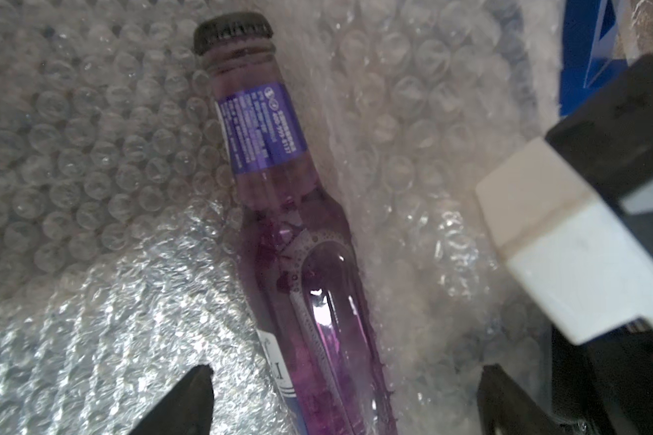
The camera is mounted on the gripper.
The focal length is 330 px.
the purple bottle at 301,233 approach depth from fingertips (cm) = 3.4
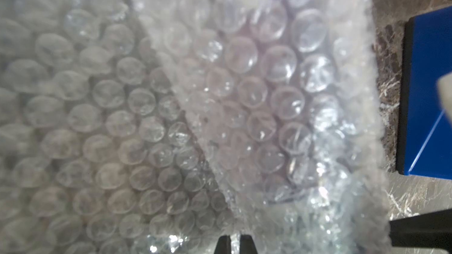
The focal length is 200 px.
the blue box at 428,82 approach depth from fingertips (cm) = 12.6
